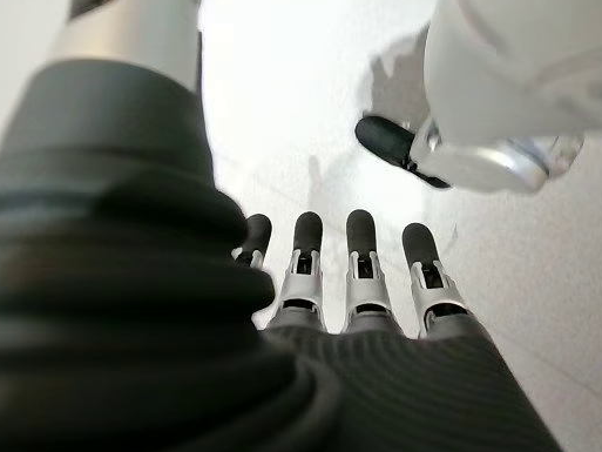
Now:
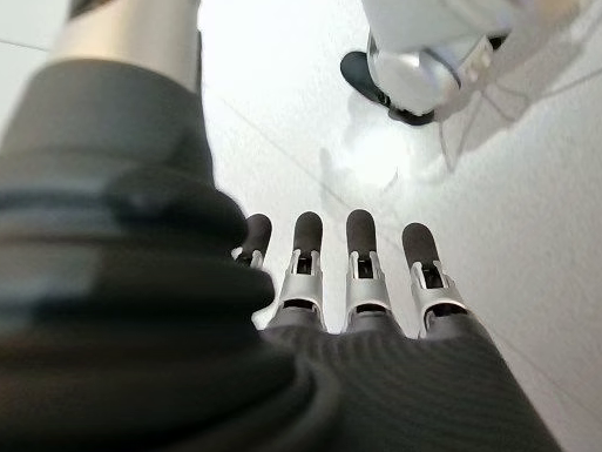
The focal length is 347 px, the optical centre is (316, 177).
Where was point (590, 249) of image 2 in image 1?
out of view
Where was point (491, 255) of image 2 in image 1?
[568, 314]
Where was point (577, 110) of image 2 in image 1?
out of view
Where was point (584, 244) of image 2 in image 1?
out of view
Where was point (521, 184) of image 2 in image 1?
[586, 235]
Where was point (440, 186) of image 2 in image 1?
[500, 247]
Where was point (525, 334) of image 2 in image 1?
out of view
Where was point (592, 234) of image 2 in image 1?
out of view
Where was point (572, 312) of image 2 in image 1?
out of view
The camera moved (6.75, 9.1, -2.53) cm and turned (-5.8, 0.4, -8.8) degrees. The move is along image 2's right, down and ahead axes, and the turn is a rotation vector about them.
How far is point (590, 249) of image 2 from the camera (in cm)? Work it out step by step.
In image 1: out of view, so can't triangulate
Depth ≈ 61.8 cm
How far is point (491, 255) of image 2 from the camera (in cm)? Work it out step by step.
In image 1: (568, 314)
Lens distortion: small
Corrected for the turn = (568, 314) rotated by (5.8, -0.4, 8.8) degrees = (534, 309)
Disparity in y = 309 − 255 = 54 px
Pixels from centre = 309 − 177 = 132 px
Depth = (focal length × move down − pixels from centre × move ahead) ÷ disparity = (347 × 9.1 − 132 × (-2.53)) ÷ 54 = (3157.7 − (-333.96)) ÷ 54 = 3491.66 ÷ 54 = 64.7 cm
